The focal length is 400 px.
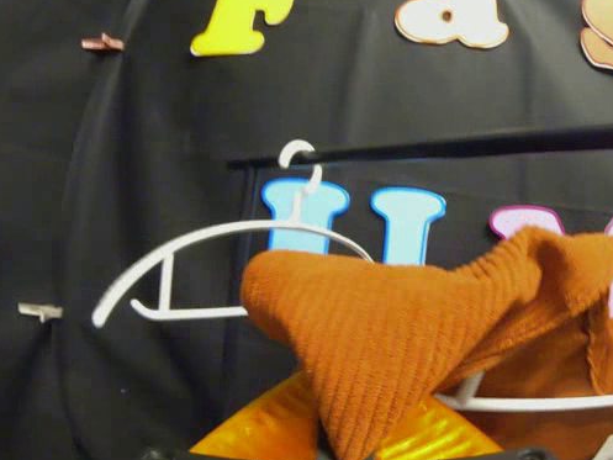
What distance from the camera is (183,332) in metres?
0.782

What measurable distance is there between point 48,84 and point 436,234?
3.028ft

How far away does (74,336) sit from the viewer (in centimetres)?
78.1

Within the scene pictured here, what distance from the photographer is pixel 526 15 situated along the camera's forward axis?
1.996 ft

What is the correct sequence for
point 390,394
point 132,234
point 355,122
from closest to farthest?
point 390,394 < point 355,122 < point 132,234

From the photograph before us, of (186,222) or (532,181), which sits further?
(186,222)

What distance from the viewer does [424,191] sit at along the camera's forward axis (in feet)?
2.059

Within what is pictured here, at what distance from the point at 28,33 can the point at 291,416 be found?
3.309 feet

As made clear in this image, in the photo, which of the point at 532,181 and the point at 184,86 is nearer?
the point at 532,181

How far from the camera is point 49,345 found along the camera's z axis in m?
0.751

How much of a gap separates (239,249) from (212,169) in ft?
1.149

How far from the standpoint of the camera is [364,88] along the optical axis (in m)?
0.696

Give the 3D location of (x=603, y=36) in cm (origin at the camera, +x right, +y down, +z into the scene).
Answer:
(61.3, -43.6, 54.7)

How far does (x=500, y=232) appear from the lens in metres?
0.588

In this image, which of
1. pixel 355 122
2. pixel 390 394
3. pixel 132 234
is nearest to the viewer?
pixel 390 394

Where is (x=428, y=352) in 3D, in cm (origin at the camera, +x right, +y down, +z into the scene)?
(3.2, 3.9, 9.9)

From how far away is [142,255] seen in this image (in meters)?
0.807

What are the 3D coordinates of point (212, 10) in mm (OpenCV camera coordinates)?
(-255, -614, 832)

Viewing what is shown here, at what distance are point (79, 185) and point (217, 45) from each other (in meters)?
0.497

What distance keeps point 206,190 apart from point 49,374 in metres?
0.649

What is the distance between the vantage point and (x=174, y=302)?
78.1cm

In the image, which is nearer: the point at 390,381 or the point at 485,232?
the point at 390,381

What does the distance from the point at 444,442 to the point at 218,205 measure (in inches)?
28.27
